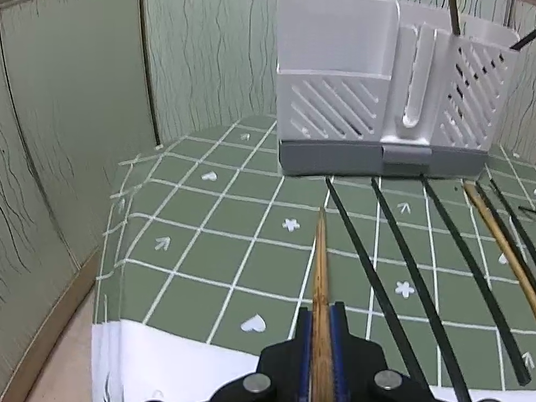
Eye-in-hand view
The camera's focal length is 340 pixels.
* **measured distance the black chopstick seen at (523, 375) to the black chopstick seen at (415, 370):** 8.3 centimeters
